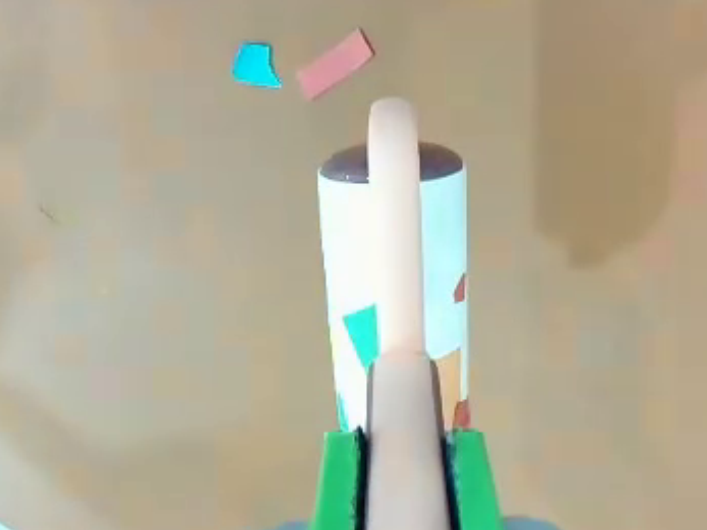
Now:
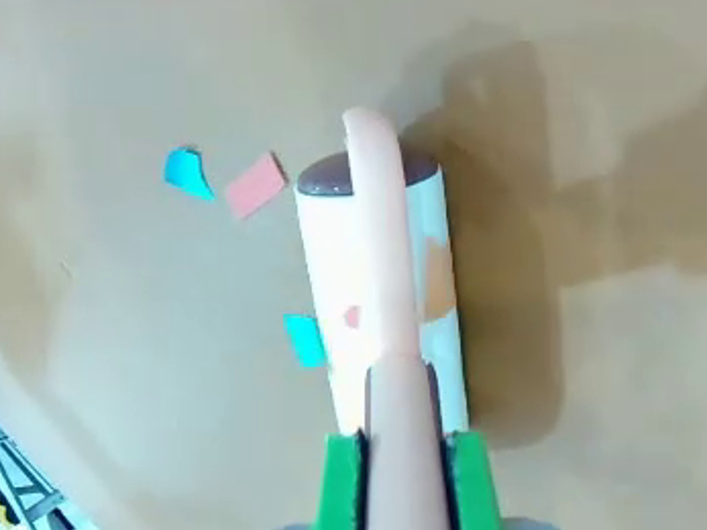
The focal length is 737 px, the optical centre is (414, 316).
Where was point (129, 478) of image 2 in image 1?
[86, 448]
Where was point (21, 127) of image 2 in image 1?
[11, 72]
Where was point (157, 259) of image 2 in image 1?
[190, 166]
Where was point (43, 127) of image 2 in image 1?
[47, 64]
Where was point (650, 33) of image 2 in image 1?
out of view
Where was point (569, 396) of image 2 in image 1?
[638, 185]
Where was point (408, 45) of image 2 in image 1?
out of view
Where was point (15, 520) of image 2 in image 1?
out of view
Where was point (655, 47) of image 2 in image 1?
out of view
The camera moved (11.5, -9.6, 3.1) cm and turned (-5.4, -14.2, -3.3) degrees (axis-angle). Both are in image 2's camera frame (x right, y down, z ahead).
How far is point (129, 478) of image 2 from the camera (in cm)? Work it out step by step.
Match in image 1: (86, 448)
Lens distortion: too large to triangulate
Depth by eye ≈ 58.5 cm
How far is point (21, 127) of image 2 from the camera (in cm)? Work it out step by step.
Match in image 1: (11, 72)
Lens distortion: too large to triangulate
Depth by eye ≈ 44.5 cm
